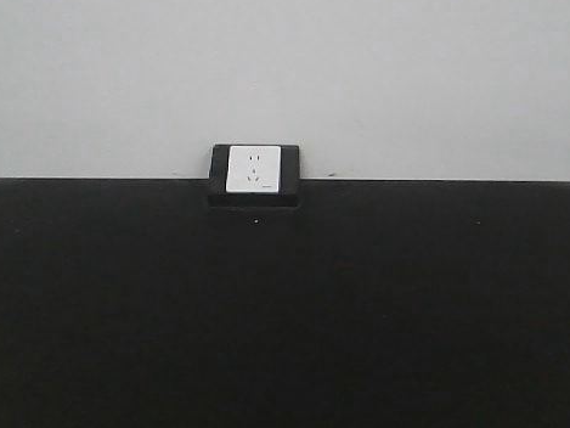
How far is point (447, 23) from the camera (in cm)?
93.5
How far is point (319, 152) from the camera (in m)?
1.034
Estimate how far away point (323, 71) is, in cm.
97.3
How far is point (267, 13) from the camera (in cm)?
93.4
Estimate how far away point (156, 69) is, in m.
0.966
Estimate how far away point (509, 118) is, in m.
1.003
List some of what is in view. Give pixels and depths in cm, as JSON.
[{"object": "black socket mounting box", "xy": [240, 175], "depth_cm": 97.0}]
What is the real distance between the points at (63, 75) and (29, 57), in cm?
5.8
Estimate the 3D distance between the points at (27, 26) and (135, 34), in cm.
17.2
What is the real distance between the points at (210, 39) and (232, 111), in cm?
12.6
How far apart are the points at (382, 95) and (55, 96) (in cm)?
54.4
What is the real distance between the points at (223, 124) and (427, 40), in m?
0.363
